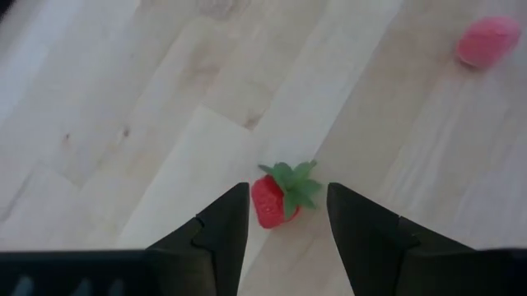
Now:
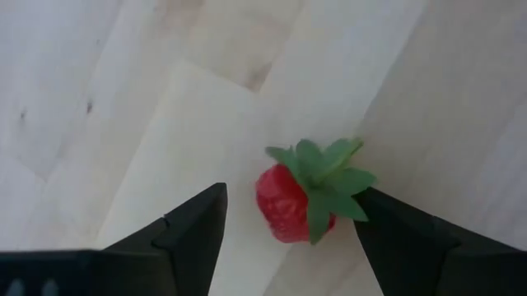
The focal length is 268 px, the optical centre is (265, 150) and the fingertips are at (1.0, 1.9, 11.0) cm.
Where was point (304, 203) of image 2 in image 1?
[281, 197]
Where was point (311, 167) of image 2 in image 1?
[286, 177]
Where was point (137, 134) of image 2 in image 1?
[162, 154]
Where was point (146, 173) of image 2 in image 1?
[169, 182]
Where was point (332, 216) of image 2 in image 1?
[298, 206]
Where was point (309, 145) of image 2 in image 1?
[284, 165]
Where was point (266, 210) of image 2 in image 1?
[257, 201]
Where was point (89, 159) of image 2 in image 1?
[121, 171]
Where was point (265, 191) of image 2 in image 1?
[258, 191]
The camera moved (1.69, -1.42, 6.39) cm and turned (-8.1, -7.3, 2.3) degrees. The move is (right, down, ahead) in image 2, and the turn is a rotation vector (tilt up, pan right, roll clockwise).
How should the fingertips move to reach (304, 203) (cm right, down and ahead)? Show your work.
In image 1: (281, 197)
Lens distortion: small
With the camera's turn undone = (281, 197) rotated by (8.1, 7.3, -2.3) degrees = (316, 158)
Shift in y = 158 - 203 = -45 px
Pixels from centre = 158 - 150 = 8 px
Depth = (focal length * move down - pixels from centre * move ahead) / shift = (268 * (-1.42) - 8 * 6.39) / (-45) = (-380.56 - 51.12) / (-45) = -431.68 / (-45) = 9.6 cm
Right of the camera = (x - centre x) * depth / focal length = (304 - 265) * 9.6 / 268 = 1.4 cm
Down from the camera = (y - centre y) * depth / focal length = (203 - 150) * 9.6 / 268 = 1.9 cm
Offset = (right, down, depth) - fingertips = (1.4, 1.9, 9.6) - (1.0, 1.9, 11.0) = (0.4, 0.0, -1.4) cm
Between the fingers? yes
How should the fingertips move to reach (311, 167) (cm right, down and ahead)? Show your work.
In image 1: (286, 177)
Lens distortion: small
With the camera's turn undone = (286, 177) rotated by (8.1, 7.3, -2.3) degrees = (321, 138)
Shift in y = 138 - 167 = -29 px
Pixels from centre = 138 - 150 = -12 px
Depth = (focal length * move down - pixels from centre * move ahead) / shift = (268 * (-1.42) - (-12) * 6.39) / (-29) = (-380.56 - (-76.68)) / (-29) = -303.88 / (-29) = 10.5 cm
Right of the camera = (x - centre x) * depth / focal length = (311 - 265) * 10.5 / 268 = 1.8 cm
Down from the camera = (y - centre y) * depth / focal length = (167 - 150) * 10.5 / 268 = 0.7 cm
Offset = (right, down, depth) - fingertips = (1.8, 0.7, 10.5) - (1.0, 1.9, 11.0) = (0.8, -1.2, -0.5) cm
Between the fingers? maybe
